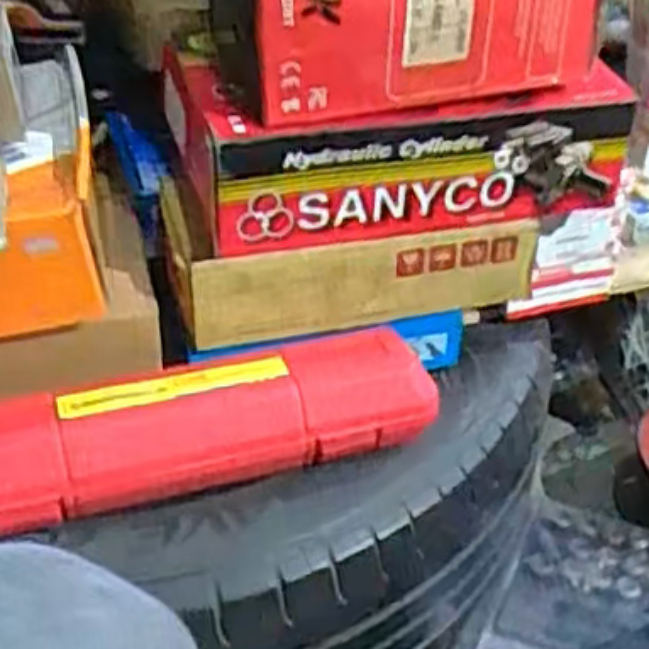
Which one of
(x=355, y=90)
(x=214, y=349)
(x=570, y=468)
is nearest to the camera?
(x=355, y=90)

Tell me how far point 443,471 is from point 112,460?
0.202m

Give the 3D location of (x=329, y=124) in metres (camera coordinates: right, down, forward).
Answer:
(0.003, -0.110, 0.579)

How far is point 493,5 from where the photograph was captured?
574 mm

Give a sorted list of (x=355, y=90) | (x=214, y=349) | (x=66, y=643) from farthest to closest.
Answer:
(x=214, y=349)
(x=355, y=90)
(x=66, y=643)

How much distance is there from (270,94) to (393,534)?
261mm

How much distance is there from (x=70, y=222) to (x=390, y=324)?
0.215 metres

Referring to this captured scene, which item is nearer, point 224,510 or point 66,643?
point 66,643

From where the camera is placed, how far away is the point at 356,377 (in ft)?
2.009

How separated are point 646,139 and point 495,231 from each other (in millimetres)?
248

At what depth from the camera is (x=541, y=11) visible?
0.589 m

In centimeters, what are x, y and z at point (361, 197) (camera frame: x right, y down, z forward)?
(2.2, -7.3, 60.6)

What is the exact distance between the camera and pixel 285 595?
23.02 inches

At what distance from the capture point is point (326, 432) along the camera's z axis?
599 millimetres

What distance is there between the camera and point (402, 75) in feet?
1.887

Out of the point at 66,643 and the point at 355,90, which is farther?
the point at 355,90

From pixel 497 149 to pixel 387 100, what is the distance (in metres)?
0.076

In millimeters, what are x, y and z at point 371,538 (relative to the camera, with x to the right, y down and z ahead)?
(28, 124, 605)

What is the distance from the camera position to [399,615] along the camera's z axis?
0.644 m

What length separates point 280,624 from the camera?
597mm

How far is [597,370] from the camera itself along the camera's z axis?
3.241 feet

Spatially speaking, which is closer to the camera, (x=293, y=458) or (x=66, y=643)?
(x=66, y=643)

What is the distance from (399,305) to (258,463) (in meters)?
0.138
